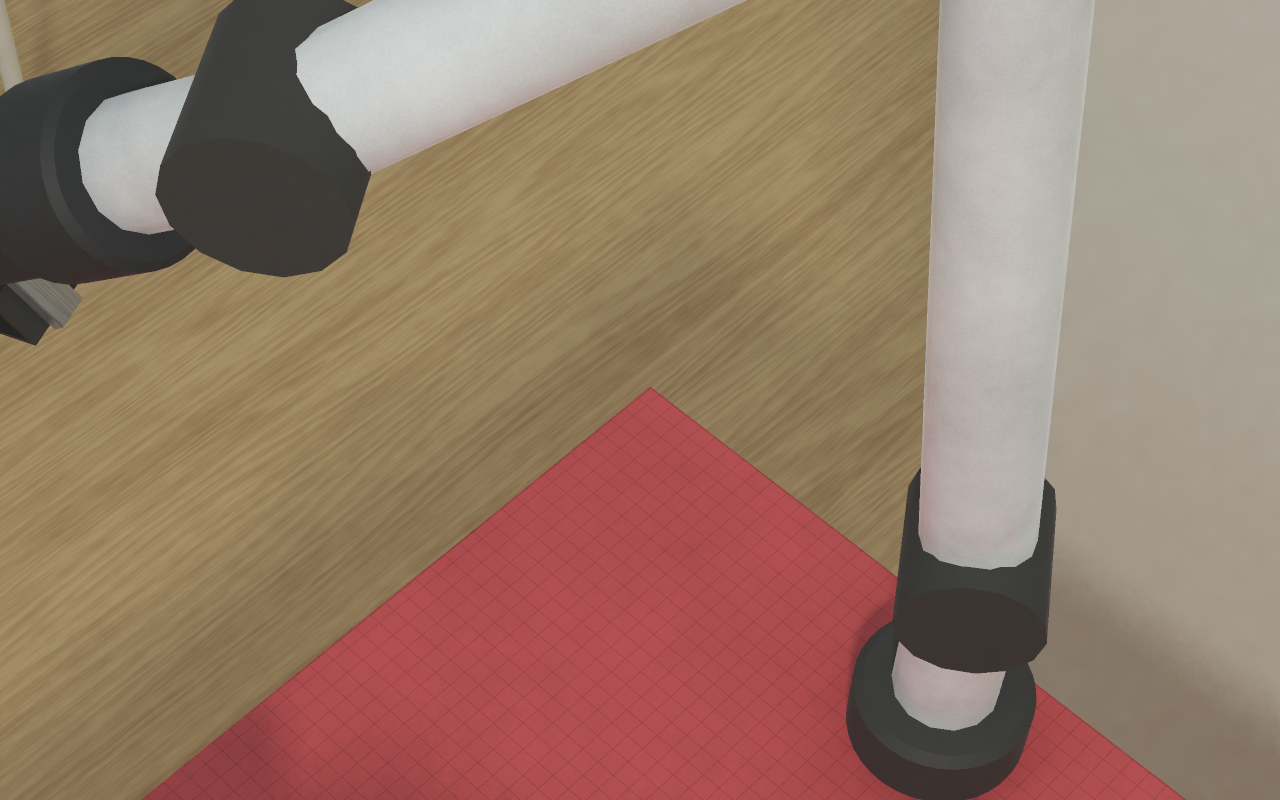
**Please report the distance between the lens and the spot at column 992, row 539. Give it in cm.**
88

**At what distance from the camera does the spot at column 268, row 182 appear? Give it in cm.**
68

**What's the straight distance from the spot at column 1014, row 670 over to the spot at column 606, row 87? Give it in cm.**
135

